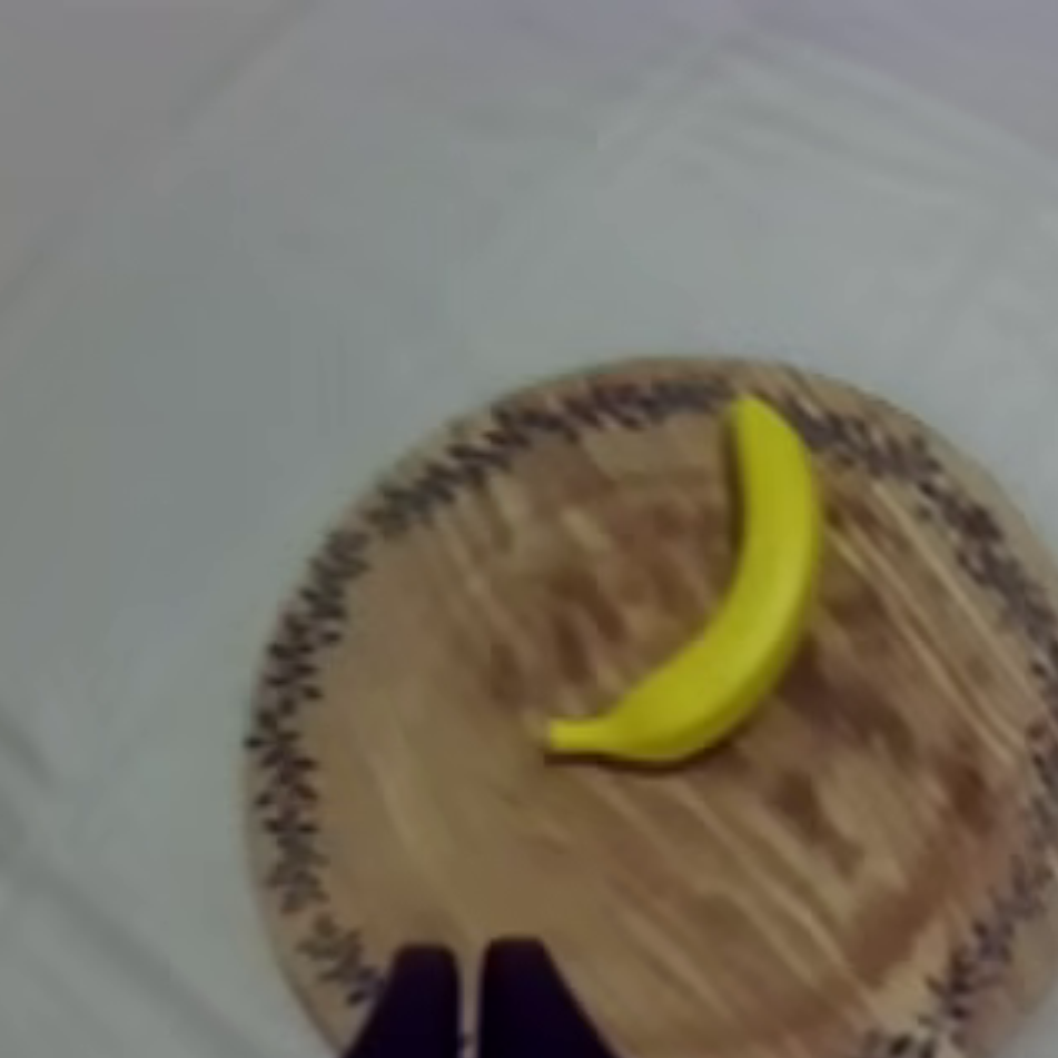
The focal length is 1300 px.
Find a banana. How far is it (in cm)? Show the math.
Location: (699, 695)
Edge pixels: (631, 759), (806, 455)
Size in pixels = √((806 - 631)² + (759 - 455)²) = 351 px
True size ≈ 13.5 cm
Depth = focal length × true size / size in pixels = 1300 × 13.5 / 351 = 50.0 cm
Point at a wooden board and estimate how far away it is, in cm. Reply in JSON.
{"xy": [806, 899], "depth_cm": 44.2}
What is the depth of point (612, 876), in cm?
46.2
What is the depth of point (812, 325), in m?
0.52
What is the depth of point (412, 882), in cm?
47.5
